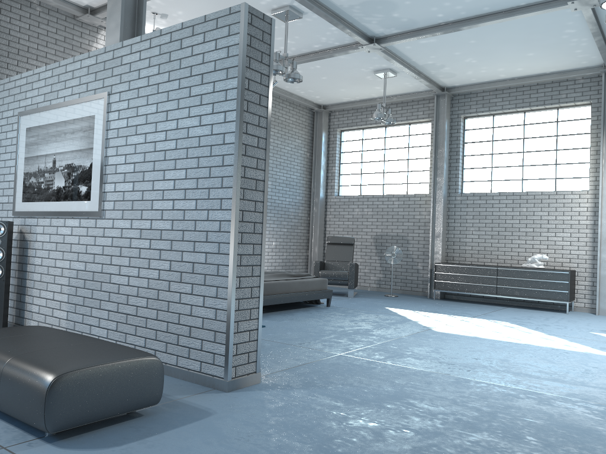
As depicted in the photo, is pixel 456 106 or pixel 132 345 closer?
pixel 132 345

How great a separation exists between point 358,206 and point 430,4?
5.25 m

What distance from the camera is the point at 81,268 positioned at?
4.36 metres

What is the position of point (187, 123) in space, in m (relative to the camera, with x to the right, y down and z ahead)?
(-0.81, -0.72, 3.66)

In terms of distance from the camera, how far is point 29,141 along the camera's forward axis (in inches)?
195

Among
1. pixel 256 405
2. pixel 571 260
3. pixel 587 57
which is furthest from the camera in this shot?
pixel 571 260

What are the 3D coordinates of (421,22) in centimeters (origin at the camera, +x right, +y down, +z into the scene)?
(160, -277, 711)

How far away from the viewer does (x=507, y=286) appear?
884 cm

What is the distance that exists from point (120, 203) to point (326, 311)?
3.95 metres

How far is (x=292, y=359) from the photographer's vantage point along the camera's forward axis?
4301mm

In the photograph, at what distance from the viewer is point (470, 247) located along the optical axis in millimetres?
9781

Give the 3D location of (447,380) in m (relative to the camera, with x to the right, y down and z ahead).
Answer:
(1.05, 1.12, 3.82)

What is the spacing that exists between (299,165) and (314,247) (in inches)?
72.3

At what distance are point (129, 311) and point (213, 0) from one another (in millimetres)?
4487

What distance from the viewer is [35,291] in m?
4.79

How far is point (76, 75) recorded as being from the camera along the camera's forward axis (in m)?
4.55

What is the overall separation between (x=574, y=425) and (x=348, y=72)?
7.46 m

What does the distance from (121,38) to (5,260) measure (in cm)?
223

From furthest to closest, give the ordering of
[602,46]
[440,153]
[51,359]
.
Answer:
[440,153], [602,46], [51,359]

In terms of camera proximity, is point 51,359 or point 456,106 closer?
point 51,359

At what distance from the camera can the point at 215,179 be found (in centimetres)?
347

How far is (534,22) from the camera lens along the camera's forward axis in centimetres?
694

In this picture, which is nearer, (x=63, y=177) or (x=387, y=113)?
(x=63, y=177)
